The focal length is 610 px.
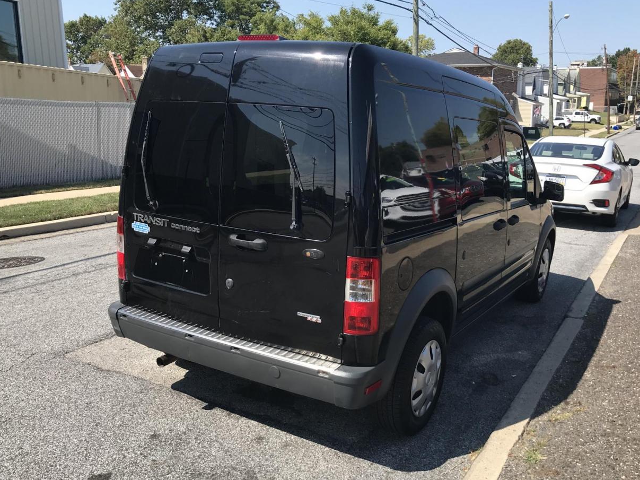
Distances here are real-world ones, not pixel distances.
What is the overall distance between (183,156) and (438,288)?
68.2 inches

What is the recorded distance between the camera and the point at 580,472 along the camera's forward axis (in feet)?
10.8

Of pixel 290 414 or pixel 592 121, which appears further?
pixel 592 121

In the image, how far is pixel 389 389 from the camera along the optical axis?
349 cm

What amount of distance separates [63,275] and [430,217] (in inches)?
206

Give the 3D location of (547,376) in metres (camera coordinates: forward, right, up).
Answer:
(4.63, 1.75, -1.05)

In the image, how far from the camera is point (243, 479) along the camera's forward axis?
327 centimetres

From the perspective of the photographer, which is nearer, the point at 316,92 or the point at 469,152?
the point at 316,92

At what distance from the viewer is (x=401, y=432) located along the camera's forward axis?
364cm

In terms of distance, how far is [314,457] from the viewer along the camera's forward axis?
11.5ft

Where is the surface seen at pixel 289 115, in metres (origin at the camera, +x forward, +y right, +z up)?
(3.28, -0.16, 0.66)

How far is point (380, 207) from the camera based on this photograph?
125 inches

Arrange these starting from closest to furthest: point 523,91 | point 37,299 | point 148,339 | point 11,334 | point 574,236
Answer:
point 148,339 → point 11,334 → point 37,299 → point 574,236 → point 523,91

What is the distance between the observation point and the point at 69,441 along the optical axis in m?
3.61

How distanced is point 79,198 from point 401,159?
1077 centimetres

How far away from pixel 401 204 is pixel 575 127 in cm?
6776

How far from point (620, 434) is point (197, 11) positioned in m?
73.4

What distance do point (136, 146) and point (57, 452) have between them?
1.87m

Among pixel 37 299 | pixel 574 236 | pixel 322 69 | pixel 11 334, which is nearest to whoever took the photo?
pixel 322 69

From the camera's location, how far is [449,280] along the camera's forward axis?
153 inches

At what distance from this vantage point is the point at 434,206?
371 centimetres

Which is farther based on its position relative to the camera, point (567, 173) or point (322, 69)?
point (567, 173)

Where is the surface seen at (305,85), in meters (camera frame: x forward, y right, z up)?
(3.25, -0.08, 0.81)
